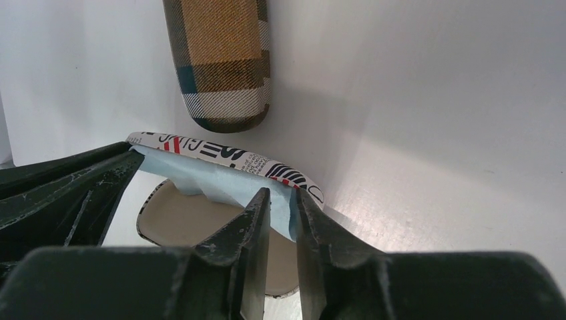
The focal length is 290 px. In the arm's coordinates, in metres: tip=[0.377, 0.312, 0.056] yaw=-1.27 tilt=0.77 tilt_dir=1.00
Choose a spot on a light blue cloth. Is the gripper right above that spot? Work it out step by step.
Light blue cloth: at (229, 186)
Going straight down, the gripper lands at: (283, 192)
Error right in the picture ≈ -0.041 m
Error up in the picture ≈ -0.007 m (as if seen from straight overhead; perspective puts the point's pixel above the landing spot)
Picture right, in the arm's axes = (cos(yaw), sin(yaw)) = (cos(-1.27), sin(-1.27)) = (0.296, -0.955)
Picture up, in the arm's axes = (-sin(yaw), cos(yaw)) = (0.955, 0.296)
Move = error right * picture right + error up * picture up = -0.041 * (0.296, -0.955) + (-0.007) * (0.955, 0.296) = (-0.019, 0.037) m
Goal = tip + move = (0.377, 0.312) + (-0.019, 0.037) = (0.358, 0.349) m
Length of the move = sqrt((-0.019)^2 + 0.037^2) = 0.042 m
Lined up (within 0.02 m)? 0.042 >= 0.02, so no
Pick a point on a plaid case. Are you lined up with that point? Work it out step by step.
Plaid case: at (219, 33)
Going straight down, the gripper lands at: (283, 192)
Error right in the picture ≈ -0.049 m
Error up in the picture ≈ 0.080 m
Picture right, in the arm's axes = (cos(yaw), sin(yaw)) = (cos(-1.27), sin(-1.27)) = (0.296, -0.955)
Picture up, in the arm's axes = (-sin(yaw), cos(yaw)) = (0.955, 0.296)
Move = error right * picture right + error up * picture up = -0.049 * (0.296, -0.955) + 0.080 * (0.955, 0.296) = (0.062, 0.070) m
Goal = tip + move = (0.377, 0.312) + (0.062, 0.070) = (0.439, 0.382) m
Length of the move = sqrt(0.062^2 + 0.070^2) = 0.094 m
Lined up (within 0.02 m)? 0.094 >= 0.02, so no
